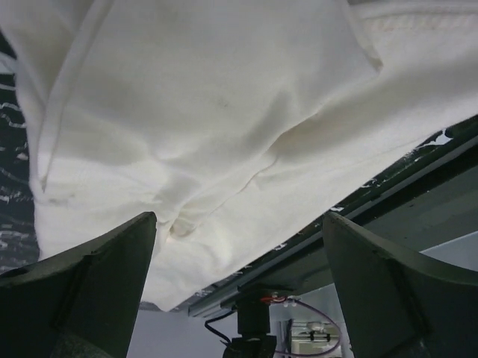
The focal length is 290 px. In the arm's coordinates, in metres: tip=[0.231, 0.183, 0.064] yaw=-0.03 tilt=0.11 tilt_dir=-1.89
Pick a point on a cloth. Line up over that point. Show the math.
Cloth: pixel (228, 117)
Where the gripper would land: (240, 154)
Error right in the picture ~ -0.007 m
Error up in the picture ~ 0.024 m
Picture right, in the arm's axes = (cos(yaw), sin(yaw)) = (cos(-0.03), sin(-0.03)) = (1.000, -0.030)
Picture up, in the arm's axes = (-sin(yaw), cos(yaw)) = (0.030, 1.000)
Move = error right * picture right + error up * picture up = -0.007 * (1.000, -0.030) + 0.024 * (0.030, 1.000) = (-0.006, 0.024) m
Goal = tip + move = (0.231, 0.183) + (-0.006, 0.024) = (0.225, 0.207) m
Distance to move = sqrt((-0.006)**2 + 0.024**2) = 0.025 m
Lined up before the move (within 0.02 m)? 0.025 >= 0.02, so no
